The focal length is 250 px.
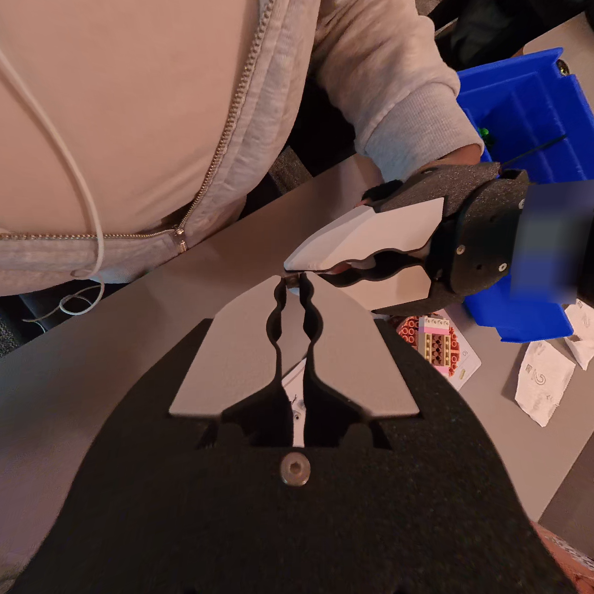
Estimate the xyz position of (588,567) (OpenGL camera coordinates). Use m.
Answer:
(0.222, -0.205, -0.189)

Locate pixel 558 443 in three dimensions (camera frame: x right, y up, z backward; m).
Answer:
(0.392, -0.220, -0.374)

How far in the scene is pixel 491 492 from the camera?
0.049 metres

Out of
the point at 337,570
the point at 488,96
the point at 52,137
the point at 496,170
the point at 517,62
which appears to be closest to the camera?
the point at 337,570

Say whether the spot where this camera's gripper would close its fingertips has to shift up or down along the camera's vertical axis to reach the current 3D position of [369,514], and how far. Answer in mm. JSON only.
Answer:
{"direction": "down", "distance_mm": 48}

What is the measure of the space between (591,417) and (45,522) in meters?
0.709

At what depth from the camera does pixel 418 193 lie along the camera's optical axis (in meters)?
0.129

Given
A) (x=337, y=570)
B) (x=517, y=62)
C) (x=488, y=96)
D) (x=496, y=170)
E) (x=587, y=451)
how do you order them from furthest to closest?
(x=587, y=451) → (x=488, y=96) → (x=517, y=62) → (x=496, y=170) → (x=337, y=570)

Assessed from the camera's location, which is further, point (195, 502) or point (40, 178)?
point (40, 178)

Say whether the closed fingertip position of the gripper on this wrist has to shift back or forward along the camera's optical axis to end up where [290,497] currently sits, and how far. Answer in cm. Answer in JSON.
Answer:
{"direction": "back", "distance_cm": 9.8}

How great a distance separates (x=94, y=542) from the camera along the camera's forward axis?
0.133ft

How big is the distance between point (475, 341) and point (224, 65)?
408 mm

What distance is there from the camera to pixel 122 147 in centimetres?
11.7

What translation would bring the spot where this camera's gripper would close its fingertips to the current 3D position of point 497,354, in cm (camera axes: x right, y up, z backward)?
(29.1, -9.3, -21.7)

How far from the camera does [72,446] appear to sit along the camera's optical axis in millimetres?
217

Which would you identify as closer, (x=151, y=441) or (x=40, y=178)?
(x=151, y=441)

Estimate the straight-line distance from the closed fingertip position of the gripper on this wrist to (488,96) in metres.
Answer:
0.398

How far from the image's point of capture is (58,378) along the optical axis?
0.219 m

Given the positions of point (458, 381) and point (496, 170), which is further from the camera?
point (458, 381)

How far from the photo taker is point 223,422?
0.203ft

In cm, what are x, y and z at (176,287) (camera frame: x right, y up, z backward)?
(-12.2, 1.0, -25.3)

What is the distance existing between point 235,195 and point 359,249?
0.140 m

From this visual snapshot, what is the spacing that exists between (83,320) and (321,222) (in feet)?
0.865

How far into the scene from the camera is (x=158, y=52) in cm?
10.2

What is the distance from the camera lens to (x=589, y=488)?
382 millimetres

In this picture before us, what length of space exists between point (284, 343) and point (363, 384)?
0.696ft

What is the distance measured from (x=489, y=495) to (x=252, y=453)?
0.048 metres
